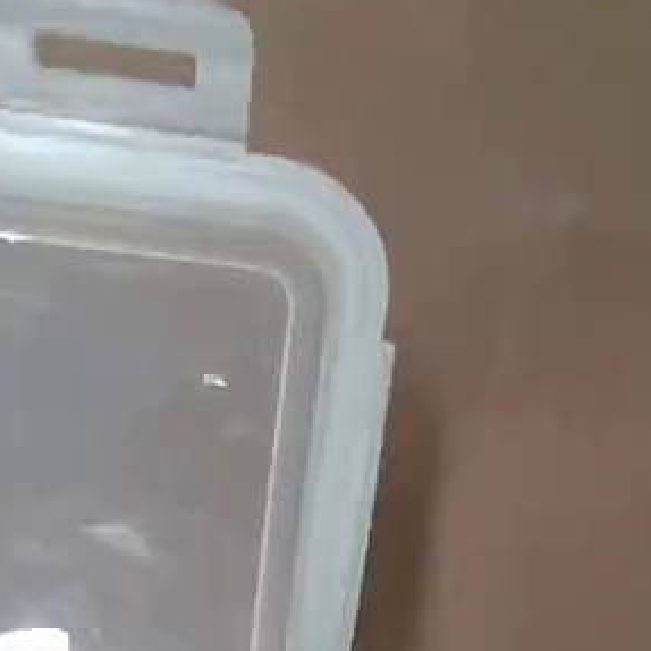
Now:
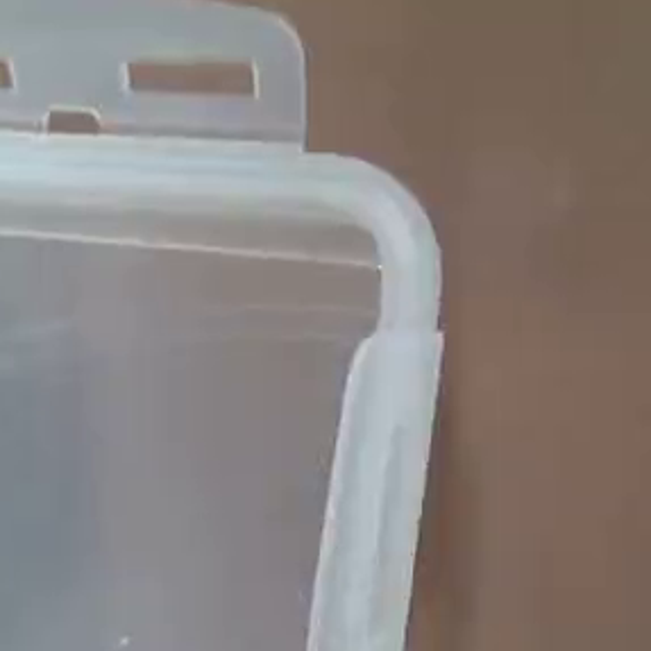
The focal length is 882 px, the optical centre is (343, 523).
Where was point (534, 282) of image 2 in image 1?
[519, 314]
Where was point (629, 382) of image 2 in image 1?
[629, 442]
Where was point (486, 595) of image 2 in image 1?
out of view
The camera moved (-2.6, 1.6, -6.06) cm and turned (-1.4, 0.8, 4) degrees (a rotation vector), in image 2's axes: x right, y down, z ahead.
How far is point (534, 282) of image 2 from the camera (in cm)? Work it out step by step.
Match in image 1: (519, 314)
Lens distortion: small
Without the rotation = (519, 314) rotated by (1.4, -0.8, -4) degrees = (492, 280)
Parallax in x = 492 - 534 = -42 px
Pixels from centre = 492 - 343 = 149 px
Depth = (focal length · move right - pixels from centre · move ahead) / parallax = (882 · (-2.6) - 149 · (-6.06)) / (-42) = (-2293.2 - (-902.94)) / (-42) = -1390.26 / (-42) = 33.1 cm
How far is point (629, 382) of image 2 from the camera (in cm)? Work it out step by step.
Match in image 1: (629, 442)
Lens distortion: small
Without the rotation = (629, 442) rotated by (1.4, -0.8, -4) degrees = (609, 401)
Parallax in x = 609 - 629 = -20 px
Pixels from centre = 609 - 343 = 266 px
Depth = (focal length · move right - pixels from centre · move ahead) / parallax = (882 · (-2.6) - 266 · (-6.06)) / (-20) = (-2293.2 - (-1611.96)) / (-20) = -681.24 / (-20) = 34.1 cm
